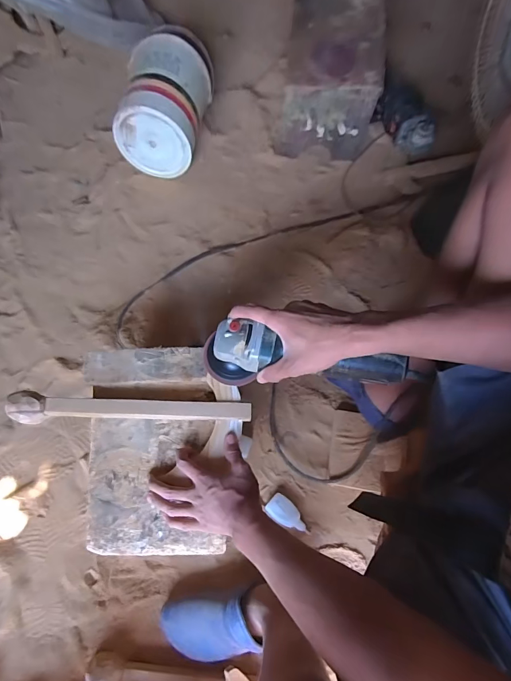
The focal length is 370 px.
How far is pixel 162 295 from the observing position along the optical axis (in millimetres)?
856

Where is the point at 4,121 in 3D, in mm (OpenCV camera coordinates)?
(-640, -522, 999)

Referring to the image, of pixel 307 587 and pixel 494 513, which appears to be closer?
pixel 307 587

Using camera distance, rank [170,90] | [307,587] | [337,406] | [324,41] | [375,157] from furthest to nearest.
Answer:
[375,157]
[324,41]
[170,90]
[337,406]
[307,587]

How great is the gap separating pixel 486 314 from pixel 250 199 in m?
0.70

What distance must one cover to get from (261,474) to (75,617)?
16.86 inches

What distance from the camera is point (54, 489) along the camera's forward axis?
0.64 metres

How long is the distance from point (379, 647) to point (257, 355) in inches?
13.07

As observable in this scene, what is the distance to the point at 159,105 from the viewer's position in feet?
2.83

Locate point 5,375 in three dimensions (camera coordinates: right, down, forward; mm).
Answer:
(-533, 81, 728)

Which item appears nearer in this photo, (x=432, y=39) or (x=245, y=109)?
(x=245, y=109)

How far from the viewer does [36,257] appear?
34.06 inches

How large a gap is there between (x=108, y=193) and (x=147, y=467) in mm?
715

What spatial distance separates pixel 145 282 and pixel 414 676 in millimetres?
834

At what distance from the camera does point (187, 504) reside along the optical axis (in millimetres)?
480

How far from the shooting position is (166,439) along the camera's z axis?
21.76 inches

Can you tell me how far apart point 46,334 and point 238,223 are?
1.685ft

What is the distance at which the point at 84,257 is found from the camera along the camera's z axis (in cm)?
87.2

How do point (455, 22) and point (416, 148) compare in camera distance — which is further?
point (455, 22)

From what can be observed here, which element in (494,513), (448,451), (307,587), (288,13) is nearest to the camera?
(307,587)

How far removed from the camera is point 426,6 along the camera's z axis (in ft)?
4.08

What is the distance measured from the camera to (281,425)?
74.9 cm

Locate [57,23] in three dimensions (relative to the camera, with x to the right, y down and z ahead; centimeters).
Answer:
(-48.5, -71.9, 101.6)
